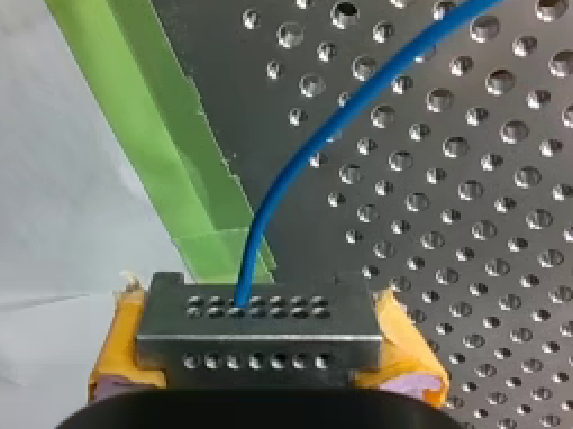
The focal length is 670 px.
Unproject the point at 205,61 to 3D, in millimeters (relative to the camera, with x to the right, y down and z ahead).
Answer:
(-30, -57, 250)

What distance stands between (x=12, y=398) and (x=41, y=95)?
26.7cm

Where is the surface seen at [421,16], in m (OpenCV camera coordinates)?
(0.044, -0.065, 0.226)

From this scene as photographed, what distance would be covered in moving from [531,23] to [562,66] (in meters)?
0.020

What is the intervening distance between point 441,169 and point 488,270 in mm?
52

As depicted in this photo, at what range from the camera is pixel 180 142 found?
0.274 m

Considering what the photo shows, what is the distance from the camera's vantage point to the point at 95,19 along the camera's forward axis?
0.247m

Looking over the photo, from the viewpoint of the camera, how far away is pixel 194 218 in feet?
0.978

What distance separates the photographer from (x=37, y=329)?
39.2cm

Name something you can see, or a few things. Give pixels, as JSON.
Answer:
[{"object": "blue cable", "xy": [329, 126]}]

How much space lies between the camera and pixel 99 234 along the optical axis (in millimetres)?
322

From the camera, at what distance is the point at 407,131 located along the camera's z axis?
251mm

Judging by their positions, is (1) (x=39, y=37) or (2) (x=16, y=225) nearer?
(1) (x=39, y=37)

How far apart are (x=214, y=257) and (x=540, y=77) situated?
0.510 ft

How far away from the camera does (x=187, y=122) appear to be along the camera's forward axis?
26.7cm

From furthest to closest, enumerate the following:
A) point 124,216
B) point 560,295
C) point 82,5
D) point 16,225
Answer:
point 16,225, point 124,216, point 560,295, point 82,5

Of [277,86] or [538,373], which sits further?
[538,373]

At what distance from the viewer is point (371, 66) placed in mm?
241
